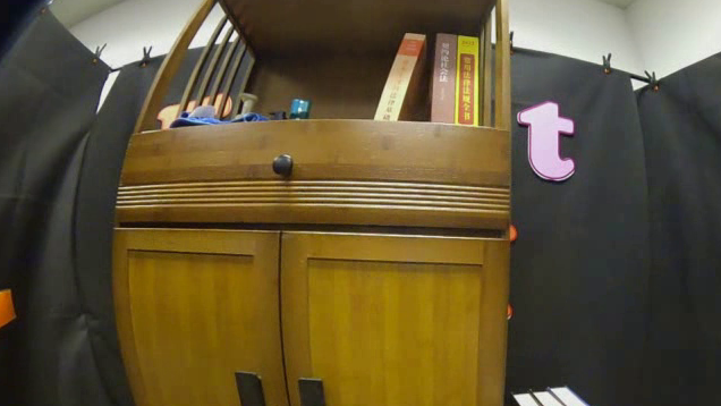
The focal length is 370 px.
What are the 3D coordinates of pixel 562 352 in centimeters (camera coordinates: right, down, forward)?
(58.7, 50.1, 86.3)

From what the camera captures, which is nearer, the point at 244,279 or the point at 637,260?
the point at 244,279

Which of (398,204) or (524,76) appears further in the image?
(524,76)

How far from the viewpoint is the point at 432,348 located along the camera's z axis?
0.415m

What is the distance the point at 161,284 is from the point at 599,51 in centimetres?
237.4

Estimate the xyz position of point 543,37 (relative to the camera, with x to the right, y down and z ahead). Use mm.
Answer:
(928, -1119, 1676)

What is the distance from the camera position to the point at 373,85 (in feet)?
3.095

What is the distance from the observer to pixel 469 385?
399 mm

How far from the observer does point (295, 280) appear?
17.62 inches

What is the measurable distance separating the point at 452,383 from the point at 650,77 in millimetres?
1524

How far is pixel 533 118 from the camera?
3.459 ft

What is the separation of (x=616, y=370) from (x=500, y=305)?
0.850 metres

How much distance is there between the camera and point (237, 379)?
396 mm

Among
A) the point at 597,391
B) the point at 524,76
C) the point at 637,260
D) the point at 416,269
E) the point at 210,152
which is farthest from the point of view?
the point at 524,76

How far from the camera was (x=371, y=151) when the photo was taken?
47.8cm

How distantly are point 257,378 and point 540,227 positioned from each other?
900 millimetres

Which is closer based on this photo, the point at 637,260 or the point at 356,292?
the point at 356,292

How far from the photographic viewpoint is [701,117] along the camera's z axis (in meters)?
0.779

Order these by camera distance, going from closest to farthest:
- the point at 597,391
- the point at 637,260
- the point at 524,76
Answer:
the point at 597,391 → the point at 637,260 → the point at 524,76

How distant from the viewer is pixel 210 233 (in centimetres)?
46.4

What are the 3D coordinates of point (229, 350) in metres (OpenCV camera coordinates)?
(-0.192, 0.212, 0.436)

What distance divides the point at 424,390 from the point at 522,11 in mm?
2228

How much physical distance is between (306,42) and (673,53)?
1.938m
